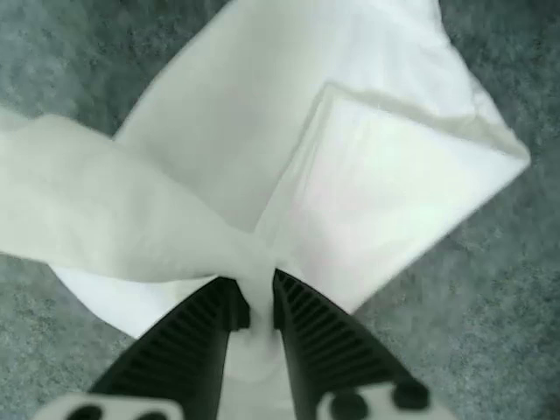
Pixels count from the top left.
(1) The white shirt seen at (377, 192) from pixel (338, 202), distance?
Solution: Approximately 1.7 cm
(2) Please determine whether pixel (292, 304) is closer to the camera than the white shirt seen at (377, 192).
Solution: Yes
(3) Pixel (477, 402) is how far from the camera?
Solution: Approximately 21.9 cm
(4) how much deeper in the frame is pixel (521, 295) than pixel (338, 202)
Solution: Approximately 3.2 cm
